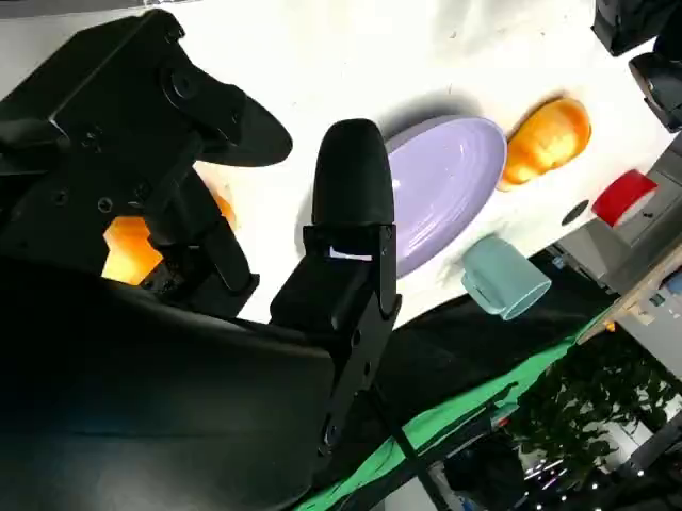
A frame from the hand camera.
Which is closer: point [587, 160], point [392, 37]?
Going with point [392, 37].
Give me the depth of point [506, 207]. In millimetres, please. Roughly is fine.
Approximately 519 millimeters.
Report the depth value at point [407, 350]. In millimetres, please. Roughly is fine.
Depth: 1027 millimeters.
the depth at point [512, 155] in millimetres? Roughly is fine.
The camera is 393 millimeters from point [512, 155].
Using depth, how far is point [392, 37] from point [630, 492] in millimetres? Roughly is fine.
I'd say 5697 millimeters.
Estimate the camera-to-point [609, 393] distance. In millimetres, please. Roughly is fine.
3843 millimeters or so.
